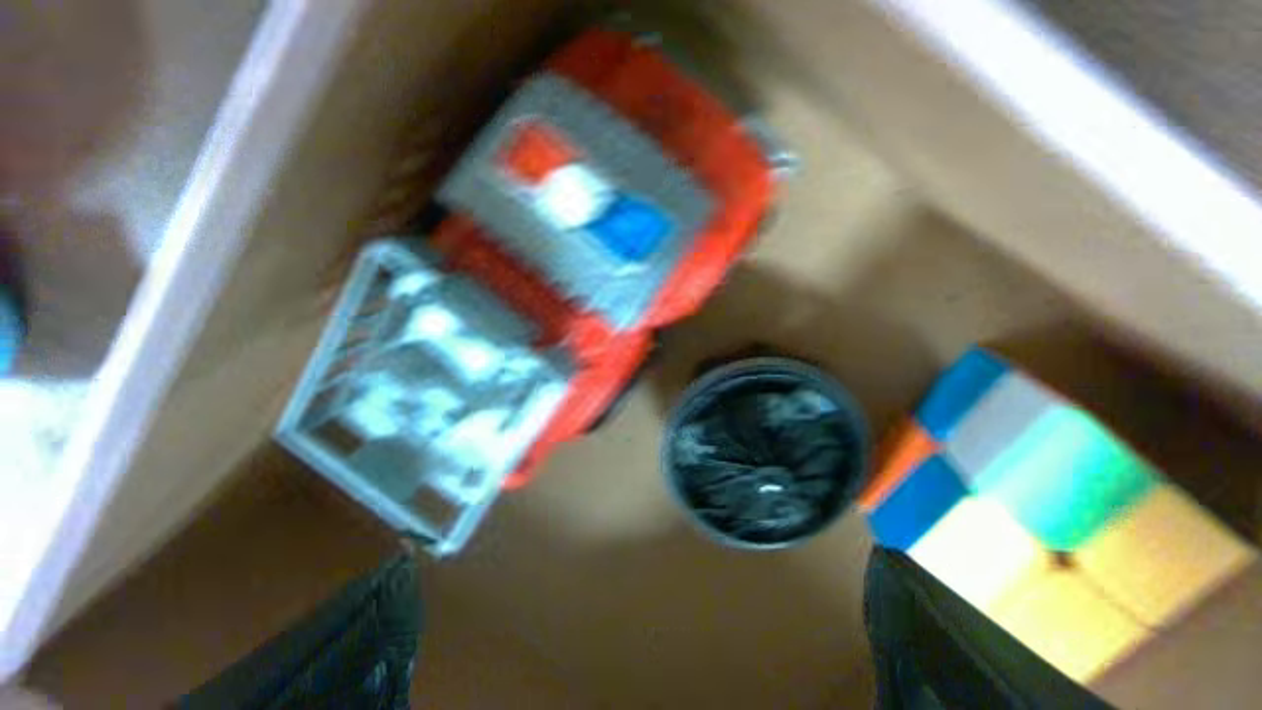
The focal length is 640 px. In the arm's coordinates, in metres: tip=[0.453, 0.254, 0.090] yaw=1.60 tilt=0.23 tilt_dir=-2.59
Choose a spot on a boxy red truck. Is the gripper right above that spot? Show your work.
Boxy red truck: pixel (553, 296)
Spot straight below the gripper: (665, 393)
Gap right in the picture ≈ -0.016 m
Gap up in the picture ≈ 0.038 m
Picture right, in the arm's axes = (cos(yaw), sin(yaw)) = (cos(1.60), sin(1.60)) = (-0.029, 1.000)
Picture up, in the arm's axes = (-sin(yaw), cos(yaw)) = (-1.000, -0.029)
Move = gap right * picture right + gap up * picture up = -0.016 * (-0.029, 1.000) + 0.038 * (-1.000, -0.029) = (-0.038, -0.017) m
Goal = tip + move = (0.453, 0.254) + (-0.038, -0.017) = (0.415, 0.237) m
Distance to move = sqrt((-0.038)^2 + (-0.017)^2) = 0.042 m
Lined up (within 0.02 m)? 0.042 >= 0.02, so no
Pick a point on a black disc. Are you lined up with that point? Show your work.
Black disc: pixel (762, 452)
Spot straight below the gripper: (665, 393)
Gap right in the picture ≈ 0.028 m
Gap up in the picture ≈ -0.011 m
Picture right, in the arm's axes = (cos(yaw), sin(yaw)) = (cos(1.60), sin(1.60)) = (-0.029, 1.000)
Picture up, in the arm's axes = (-sin(yaw), cos(yaw)) = (-1.000, -0.029)
Move = gap right * picture right + gap up * picture up = 0.028 * (-0.029, 1.000) + (-0.011) * (-1.000, -0.029) = (0.010, 0.028) m
Goal = tip + move = (0.453, 0.254) + (0.010, 0.028) = (0.463, 0.282) m
Distance to move = sqrt(0.010^2 + 0.028^2) = 0.030 m
Lined up (within 0.02 m)? 0.030 >= 0.02, so no
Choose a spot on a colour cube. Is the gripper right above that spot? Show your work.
Colour cube: pixel (1026, 515)
Spot straight below the gripper: (665, 393)
Gap right in the picture ≈ 0.079 m
Gap up in the picture ≈ -0.008 m
Picture right, in the arm's axes = (cos(yaw), sin(yaw)) = (cos(1.60), sin(1.60)) = (-0.029, 1.000)
Picture up, in the arm's axes = (-sin(yaw), cos(yaw)) = (-1.000, -0.029)
Move = gap right * picture right + gap up * picture up = 0.079 * (-0.029, 1.000) + (-0.008) * (-1.000, -0.029) = (0.006, 0.079) m
Goal = tip + move = (0.453, 0.254) + (0.006, 0.079) = (0.459, 0.333) m
Distance to move = sqrt(0.006^2 + 0.079^2) = 0.079 m
Lined up (within 0.02 m)? 0.079 >= 0.02, so no
